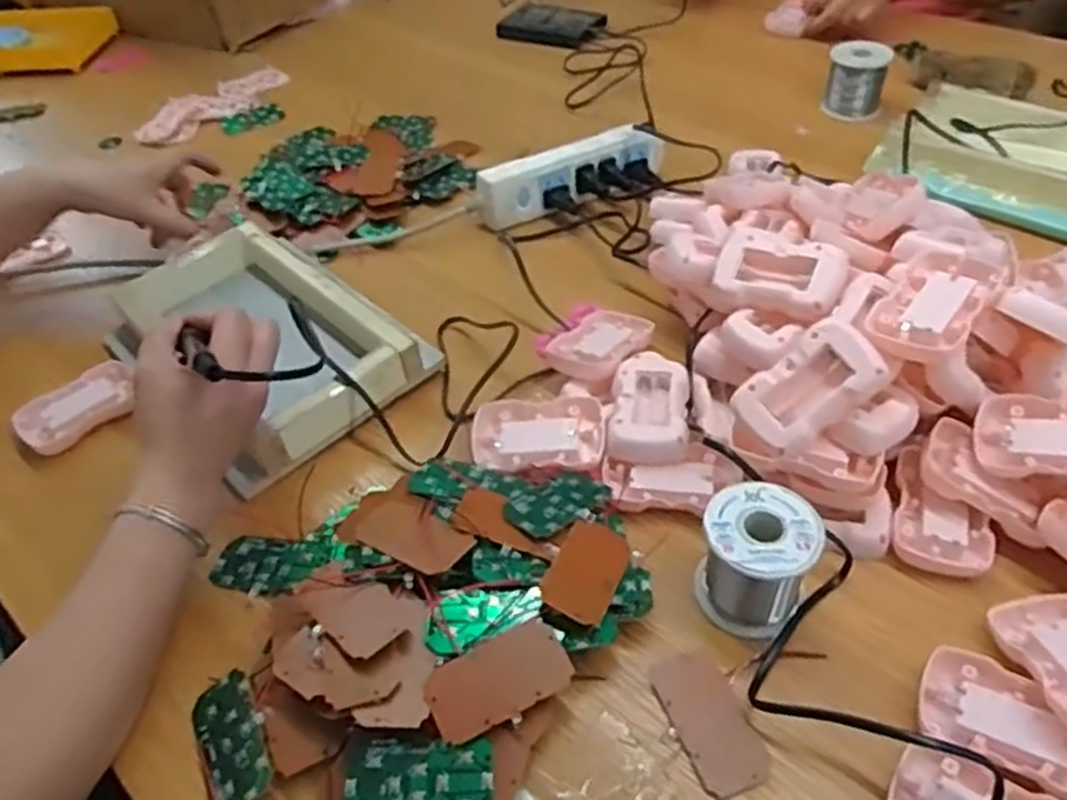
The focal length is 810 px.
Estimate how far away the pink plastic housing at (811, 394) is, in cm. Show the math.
Edges: (753, 436), (868, 339)
True size ≈ 9.1 cm
Size in the image = √((868 − 753)² + (436 − 339)²) = 150 px
Distance from the camera = focal length × true size ÷ size in the image = 810 × 9.1 ÷ 150 = 49.1 cm
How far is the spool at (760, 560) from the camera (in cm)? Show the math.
Edges: (762, 481), (762, 640)
True size ≈ 9.0 cm
Size in the image = 640 − 481 = 159 px
Distance from the camera = focal length × true size ÷ size in the image = 810 × 9.0 ÷ 159 = 45.8 cm
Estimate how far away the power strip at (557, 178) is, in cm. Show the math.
Edges: (477, 205), (663, 144)
True size ≈ 19.0 cm
Size in the image = √((663 − 477)² + (205 − 144)²) = 196 px
Distance from the camera = focal length × true size ÷ size in the image = 810 × 19.0 ÷ 196 = 78.5 cm
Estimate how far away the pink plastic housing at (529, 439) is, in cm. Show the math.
Edges: (469, 434), (605, 434)
True size ≈ 9.3 cm
Size in the image = 605 − 469 = 136 px
Distance from the camera = focal length × true size ÷ size in the image = 810 × 9.3 ÷ 136 = 55.4 cm
